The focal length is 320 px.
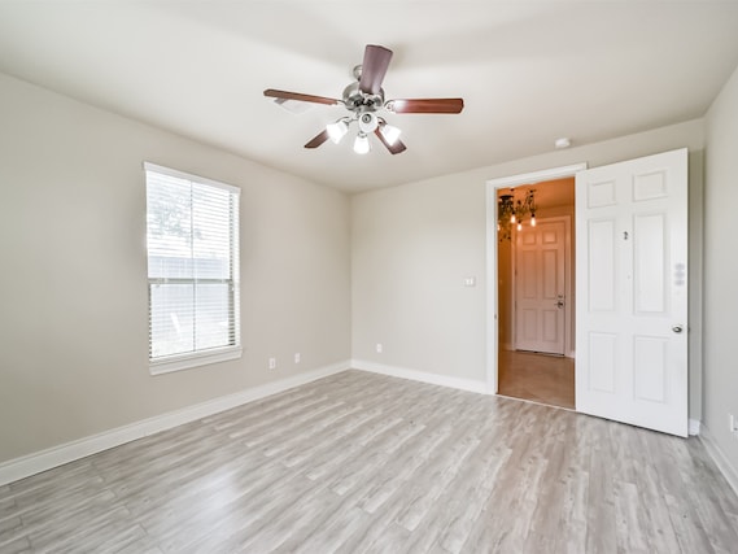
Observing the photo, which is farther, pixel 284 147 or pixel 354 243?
pixel 354 243

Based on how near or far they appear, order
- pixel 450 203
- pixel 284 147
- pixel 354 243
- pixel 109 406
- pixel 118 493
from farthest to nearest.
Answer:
pixel 354 243 > pixel 450 203 > pixel 284 147 > pixel 109 406 > pixel 118 493

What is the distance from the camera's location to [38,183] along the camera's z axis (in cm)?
227

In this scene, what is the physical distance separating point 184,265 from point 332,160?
187 centimetres

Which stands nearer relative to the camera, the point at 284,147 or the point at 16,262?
the point at 16,262

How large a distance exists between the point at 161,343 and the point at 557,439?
11.5 ft

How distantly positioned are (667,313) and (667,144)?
4.90 ft

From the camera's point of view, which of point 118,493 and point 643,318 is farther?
point 643,318

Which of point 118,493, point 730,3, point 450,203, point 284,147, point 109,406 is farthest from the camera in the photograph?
point 450,203

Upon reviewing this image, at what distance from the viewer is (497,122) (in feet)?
9.01

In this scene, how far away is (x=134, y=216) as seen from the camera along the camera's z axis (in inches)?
107

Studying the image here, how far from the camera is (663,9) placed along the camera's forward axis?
1.63 metres

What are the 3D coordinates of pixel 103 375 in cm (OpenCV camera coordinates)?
(-210, 78, 255)

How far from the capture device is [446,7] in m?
1.61

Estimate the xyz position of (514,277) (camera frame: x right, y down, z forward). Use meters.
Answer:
(2.86, 0.00, 6.41)

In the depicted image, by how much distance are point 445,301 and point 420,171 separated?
1660mm

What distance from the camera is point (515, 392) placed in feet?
12.7

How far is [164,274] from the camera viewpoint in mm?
2929

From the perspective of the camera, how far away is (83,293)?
8.07ft

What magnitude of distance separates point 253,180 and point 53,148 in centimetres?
166

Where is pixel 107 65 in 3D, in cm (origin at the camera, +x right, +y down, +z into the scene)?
(-165, -134, 204)

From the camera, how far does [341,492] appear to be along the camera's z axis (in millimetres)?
2019

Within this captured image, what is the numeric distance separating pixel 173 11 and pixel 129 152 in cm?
150
